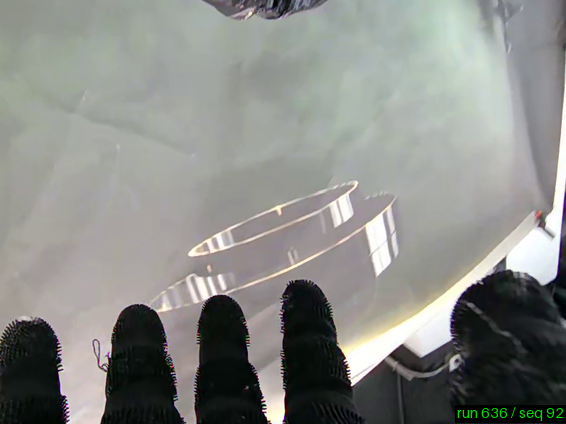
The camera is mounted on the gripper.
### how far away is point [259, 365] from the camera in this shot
75.6 cm.

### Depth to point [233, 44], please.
65.3 cm.

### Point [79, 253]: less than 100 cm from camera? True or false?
True.

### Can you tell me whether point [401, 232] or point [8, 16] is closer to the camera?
Point [8, 16].

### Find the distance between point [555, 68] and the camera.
126.0 cm.

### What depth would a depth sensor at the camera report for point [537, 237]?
148.6 cm.

